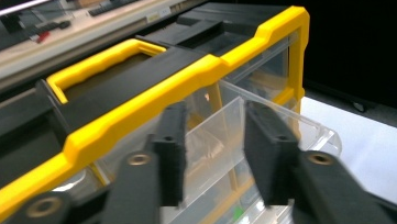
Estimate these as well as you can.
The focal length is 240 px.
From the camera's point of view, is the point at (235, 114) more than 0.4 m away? Nope.
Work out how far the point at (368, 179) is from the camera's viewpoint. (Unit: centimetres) 41.8 cm.
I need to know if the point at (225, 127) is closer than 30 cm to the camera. Yep.
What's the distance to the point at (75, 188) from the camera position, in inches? 6.0 in.
